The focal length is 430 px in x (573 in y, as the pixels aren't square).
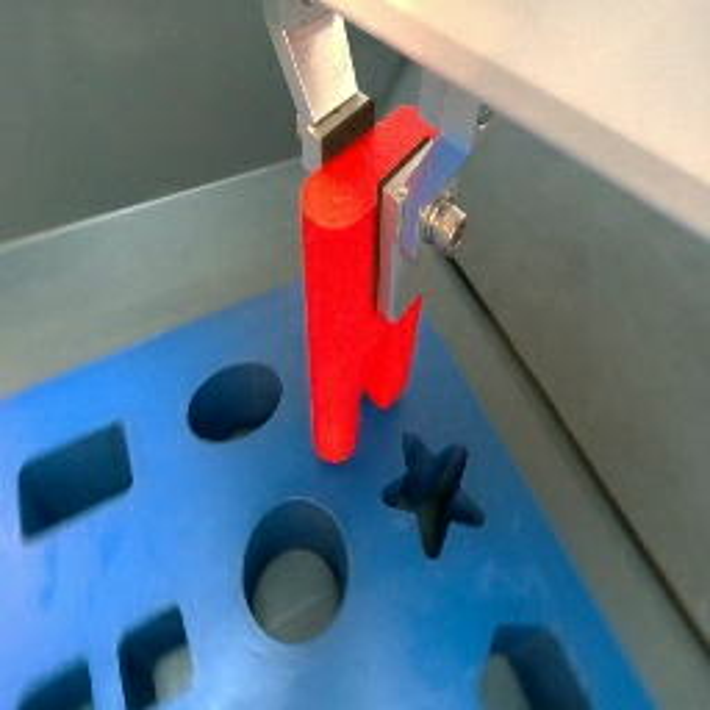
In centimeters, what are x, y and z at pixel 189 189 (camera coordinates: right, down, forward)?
(-12.6, -9.9, 34.6)

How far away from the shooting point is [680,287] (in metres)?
0.24

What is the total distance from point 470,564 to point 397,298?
0.317 feet

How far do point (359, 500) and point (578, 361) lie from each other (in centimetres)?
16.3

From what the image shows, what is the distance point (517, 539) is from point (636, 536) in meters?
0.10

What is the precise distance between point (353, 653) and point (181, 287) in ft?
0.71

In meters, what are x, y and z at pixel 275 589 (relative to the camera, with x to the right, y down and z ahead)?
(-0.035, 0.088, 0.215)

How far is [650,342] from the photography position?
24.3cm

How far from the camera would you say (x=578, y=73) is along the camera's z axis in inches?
2.42

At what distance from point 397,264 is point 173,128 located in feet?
0.85

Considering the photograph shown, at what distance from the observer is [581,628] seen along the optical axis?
172 mm

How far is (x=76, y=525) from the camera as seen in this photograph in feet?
0.57

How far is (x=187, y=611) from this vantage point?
162 mm

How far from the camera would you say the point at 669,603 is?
23.0 cm

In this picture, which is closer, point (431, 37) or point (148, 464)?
point (431, 37)

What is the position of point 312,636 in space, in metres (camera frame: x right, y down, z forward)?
(-0.017, 0.101, 0.206)

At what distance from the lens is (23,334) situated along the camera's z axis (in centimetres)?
27.0

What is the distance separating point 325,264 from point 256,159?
268 millimetres

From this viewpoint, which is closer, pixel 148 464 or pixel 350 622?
pixel 350 622

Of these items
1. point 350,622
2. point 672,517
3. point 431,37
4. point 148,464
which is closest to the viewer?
point 431,37

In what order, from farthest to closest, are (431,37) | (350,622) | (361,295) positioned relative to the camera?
(350,622), (361,295), (431,37)

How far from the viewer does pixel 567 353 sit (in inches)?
10.63
